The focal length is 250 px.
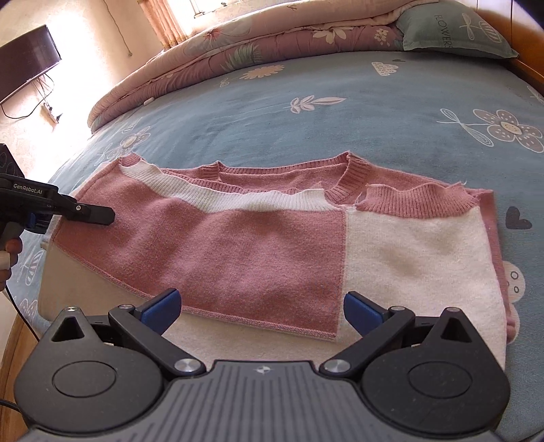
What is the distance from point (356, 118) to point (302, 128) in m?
0.092

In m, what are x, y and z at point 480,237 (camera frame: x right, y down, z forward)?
(0.186, 0.003, 0.158)

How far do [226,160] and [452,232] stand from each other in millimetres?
332

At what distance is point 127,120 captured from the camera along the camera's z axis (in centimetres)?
88.1

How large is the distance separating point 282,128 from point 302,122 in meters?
0.036

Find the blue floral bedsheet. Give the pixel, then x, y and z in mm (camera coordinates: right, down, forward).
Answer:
(305, 102), at (83, -259, 452)

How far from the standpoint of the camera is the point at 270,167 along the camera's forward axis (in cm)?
34.6

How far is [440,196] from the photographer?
20.0 centimetres

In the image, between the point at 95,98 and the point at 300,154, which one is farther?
the point at 95,98

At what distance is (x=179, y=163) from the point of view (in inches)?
17.46

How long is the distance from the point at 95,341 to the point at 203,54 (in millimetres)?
1068

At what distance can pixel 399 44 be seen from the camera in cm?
56.5

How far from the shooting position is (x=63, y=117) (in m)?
1.343

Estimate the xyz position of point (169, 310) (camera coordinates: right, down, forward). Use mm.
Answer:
(-45, 37, 113)

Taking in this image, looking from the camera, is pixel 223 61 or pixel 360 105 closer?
pixel 360 105

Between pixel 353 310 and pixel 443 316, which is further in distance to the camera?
pixel 353 310

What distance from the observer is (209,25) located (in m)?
1.810

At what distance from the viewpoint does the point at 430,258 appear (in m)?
0.171
